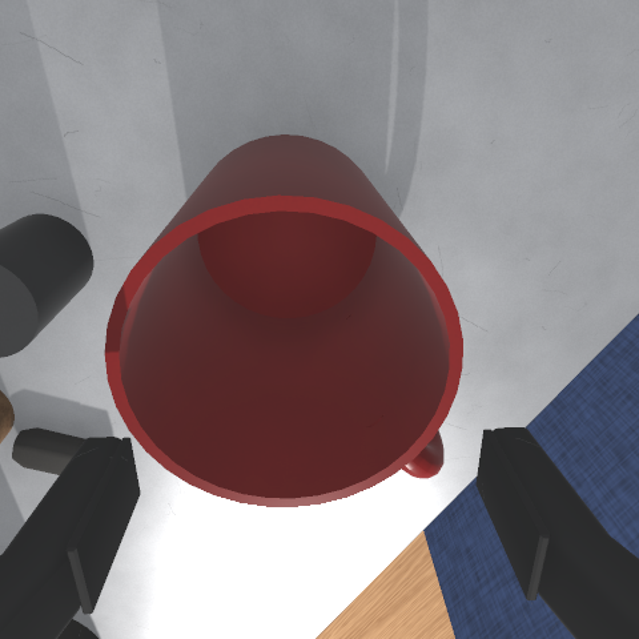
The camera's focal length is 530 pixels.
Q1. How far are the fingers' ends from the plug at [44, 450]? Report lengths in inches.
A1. 7.2 in

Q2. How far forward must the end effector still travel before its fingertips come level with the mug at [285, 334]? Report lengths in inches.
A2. 4.2 in

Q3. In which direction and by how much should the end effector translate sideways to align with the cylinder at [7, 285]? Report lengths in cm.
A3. left 9.4 cm

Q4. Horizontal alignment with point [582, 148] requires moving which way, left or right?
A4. right

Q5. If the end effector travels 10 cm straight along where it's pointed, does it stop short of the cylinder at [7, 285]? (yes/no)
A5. no

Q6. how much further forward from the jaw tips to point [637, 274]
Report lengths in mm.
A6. 129 mm

